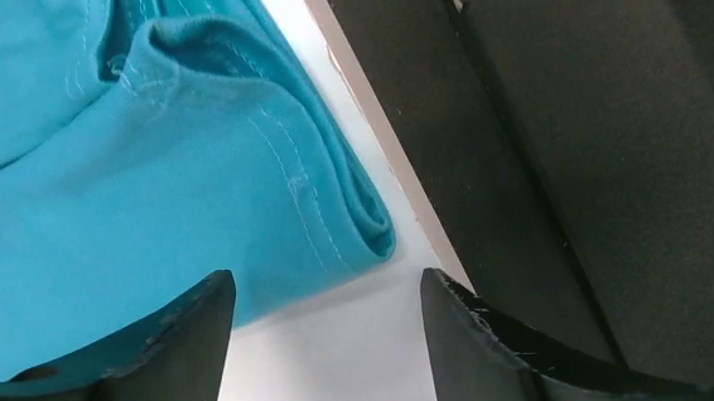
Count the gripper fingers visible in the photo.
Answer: Two fingers
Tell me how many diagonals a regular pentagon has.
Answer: A regular pentagon has five diagonals.
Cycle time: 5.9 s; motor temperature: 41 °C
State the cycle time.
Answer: 5.9 s
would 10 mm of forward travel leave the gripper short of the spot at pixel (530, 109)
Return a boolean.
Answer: true
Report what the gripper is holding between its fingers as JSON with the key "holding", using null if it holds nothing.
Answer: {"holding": null}
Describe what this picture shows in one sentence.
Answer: A folded teal cloth with light stitching lies on a white surface beside dark panels, with an open black gripper at the bottom edge.
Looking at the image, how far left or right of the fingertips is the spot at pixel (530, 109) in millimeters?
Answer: 54 mm right
